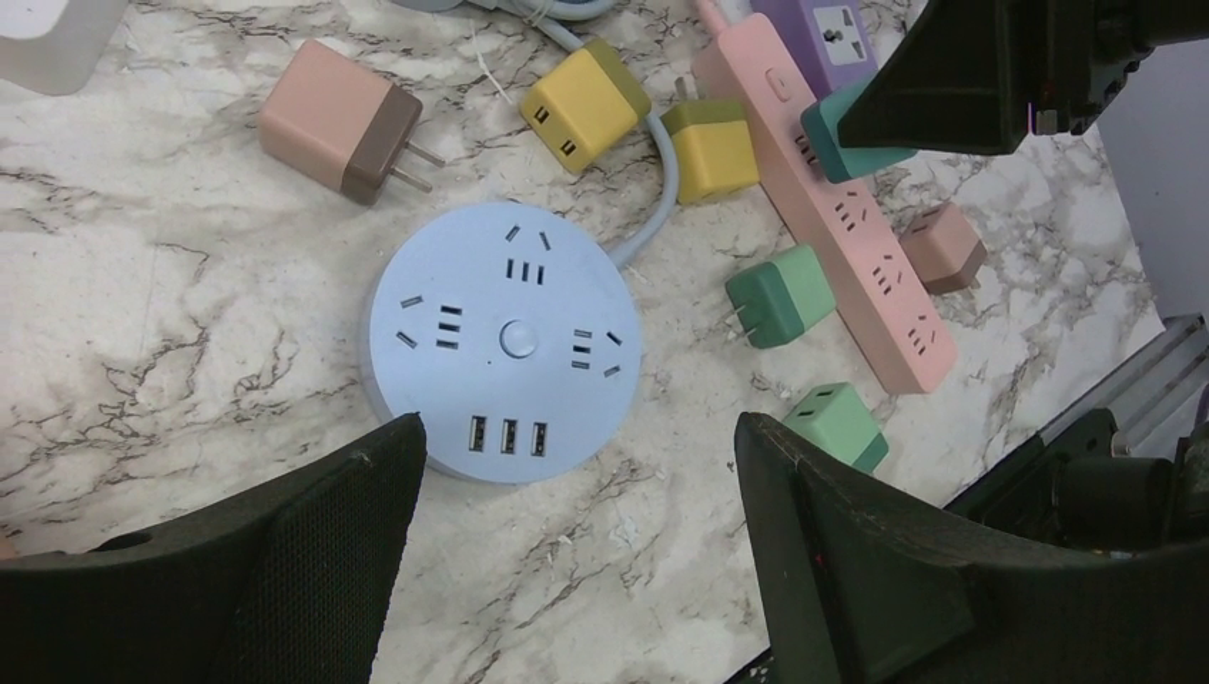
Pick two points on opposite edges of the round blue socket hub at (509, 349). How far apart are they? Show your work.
Real size: about 10.6 cm
Opposite edges: (399, 249), (608, 439)
Apparent size = sqrt((608 - 399)^2 + (439 - 249)^2) = 282 px
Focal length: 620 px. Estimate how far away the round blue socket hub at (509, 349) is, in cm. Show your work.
Distance = focal length * real size / apparent size = 620 * 10.6 / 282 = 23.3 cm
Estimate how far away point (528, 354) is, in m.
0.234
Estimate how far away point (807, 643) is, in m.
0.100
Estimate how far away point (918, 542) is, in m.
0.072
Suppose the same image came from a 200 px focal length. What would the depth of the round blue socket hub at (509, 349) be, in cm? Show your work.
Distance = focal length * real size / apparent size = 200 * 10.6 / 282 = 7.5 cm
